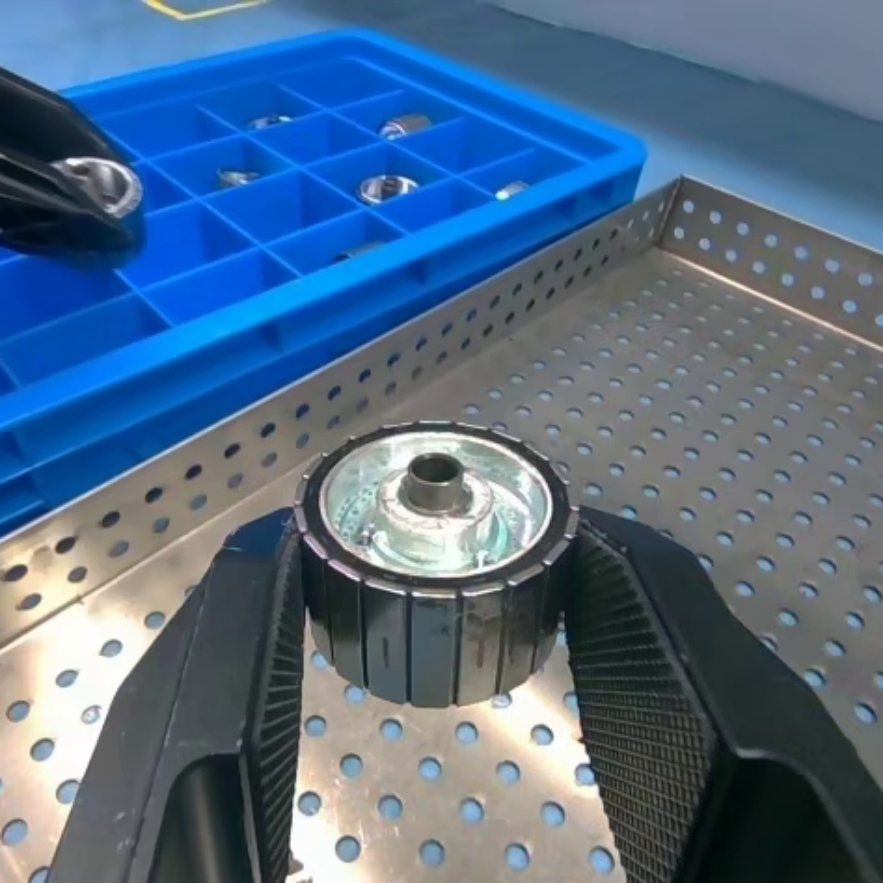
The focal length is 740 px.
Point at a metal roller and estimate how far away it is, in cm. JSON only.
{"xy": [436, 526], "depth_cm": 8.9}
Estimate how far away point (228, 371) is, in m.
0.255
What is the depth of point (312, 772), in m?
0.198
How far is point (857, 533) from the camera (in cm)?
26.5
